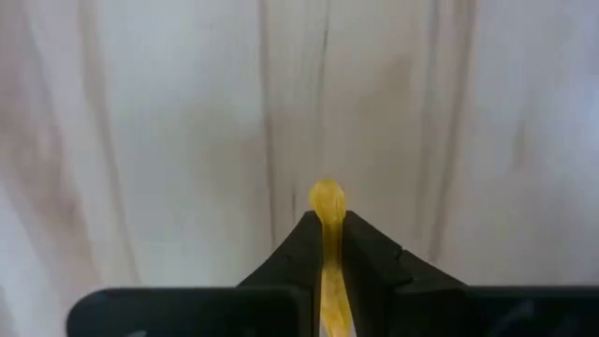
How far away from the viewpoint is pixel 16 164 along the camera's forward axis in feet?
0.388

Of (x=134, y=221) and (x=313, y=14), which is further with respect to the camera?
(x=134, y=221)

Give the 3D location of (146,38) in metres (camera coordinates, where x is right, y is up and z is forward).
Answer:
(-0.053, 0.046, 0.105)

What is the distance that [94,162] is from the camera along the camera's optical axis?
0.118 meters

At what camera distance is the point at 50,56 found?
0.349ft

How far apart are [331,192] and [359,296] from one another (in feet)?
0.120

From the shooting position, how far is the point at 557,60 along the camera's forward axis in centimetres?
10.6

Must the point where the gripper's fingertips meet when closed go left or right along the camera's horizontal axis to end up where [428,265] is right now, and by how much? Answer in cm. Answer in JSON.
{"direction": "right", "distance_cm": 1.8}

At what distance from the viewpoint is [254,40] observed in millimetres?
105

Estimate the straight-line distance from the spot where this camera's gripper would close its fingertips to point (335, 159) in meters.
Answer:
0.024

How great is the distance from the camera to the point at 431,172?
0.118 m

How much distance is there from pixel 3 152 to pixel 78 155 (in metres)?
0.029

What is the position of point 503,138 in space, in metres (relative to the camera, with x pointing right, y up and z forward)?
(0.077, 0.012, 0.114)

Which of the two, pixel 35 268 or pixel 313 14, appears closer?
pixel 313 14

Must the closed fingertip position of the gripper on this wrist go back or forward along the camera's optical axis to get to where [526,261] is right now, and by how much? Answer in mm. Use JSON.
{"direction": "forward", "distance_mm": 21}

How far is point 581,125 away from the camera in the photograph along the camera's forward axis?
0.113 m

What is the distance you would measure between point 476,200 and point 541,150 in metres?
0.030

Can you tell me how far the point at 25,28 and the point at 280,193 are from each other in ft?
0.347

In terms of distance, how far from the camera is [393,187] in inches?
4.74

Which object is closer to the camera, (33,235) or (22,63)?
(22,63)

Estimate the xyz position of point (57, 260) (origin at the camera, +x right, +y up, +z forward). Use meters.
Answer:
(-0.106, -0.040, 0.131)

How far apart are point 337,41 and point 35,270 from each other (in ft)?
0.524

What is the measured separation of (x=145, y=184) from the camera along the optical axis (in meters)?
0.121

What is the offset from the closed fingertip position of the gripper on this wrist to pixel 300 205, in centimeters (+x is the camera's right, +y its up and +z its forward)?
(-1.0, 0.4, 1.4)

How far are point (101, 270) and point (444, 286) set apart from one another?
139mm
